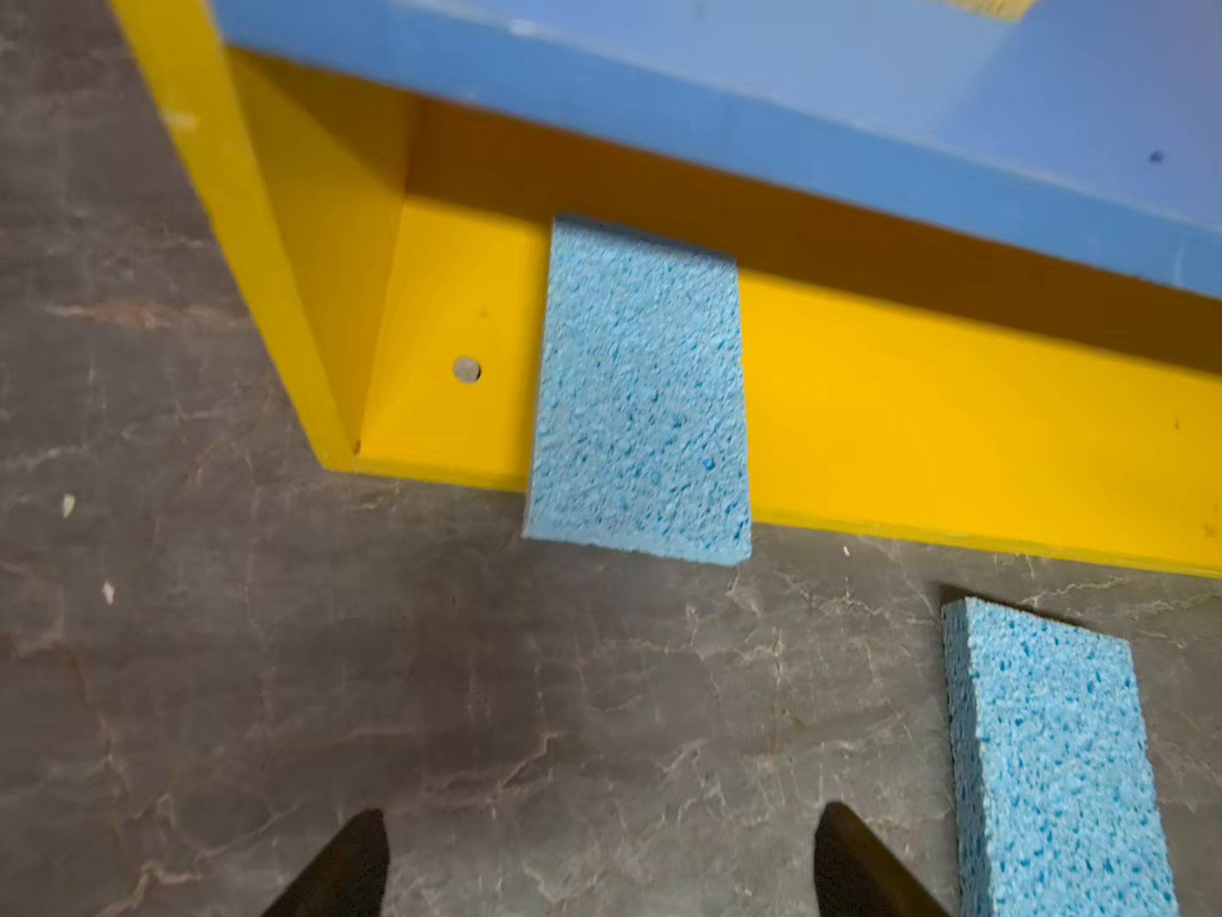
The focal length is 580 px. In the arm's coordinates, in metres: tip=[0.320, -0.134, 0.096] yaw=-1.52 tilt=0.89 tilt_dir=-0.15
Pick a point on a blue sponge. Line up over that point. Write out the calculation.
Blue sponge: pixel (640, 389)
Going straight down, the gripper lands at: (525, 810)
Offset right in the picture ≈ 0.031 m
Offset up in the picture ≈ 0.126 m
Picture right, in the arm's axes = (cos(yaw), sin(yaw)) = (cos(-1.52), sin(-1.52)) = (0.051, -0.999)
Picture up, in the arm's axes = (-sin(yaw), cos(yaw)) = (0.999, 0.051)
Move = offset right × picture right + offset up × picture up = 0.031 × (0.051, -0.999) + 0.126 × (0.999, 0.051) = (0.127, -0.025) m
Target = tip + move = (0.320, -0.134) + (0.127, -0.025) = (0.447, -0.159) m
Distance to move = √(0.127² + (-0.025)²) = 0.129 m
Lined up before moving (within 0.02 m)? 0.129 ≥ 0.02, so no
